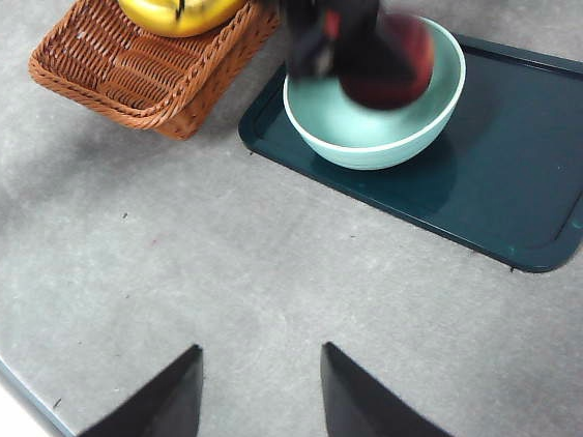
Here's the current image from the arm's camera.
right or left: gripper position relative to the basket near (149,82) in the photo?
Right.
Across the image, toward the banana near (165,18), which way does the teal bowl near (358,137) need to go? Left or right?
Left.
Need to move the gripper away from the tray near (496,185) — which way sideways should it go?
Left.
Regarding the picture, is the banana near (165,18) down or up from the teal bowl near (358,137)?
Up.
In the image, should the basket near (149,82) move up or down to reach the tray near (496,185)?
Down.
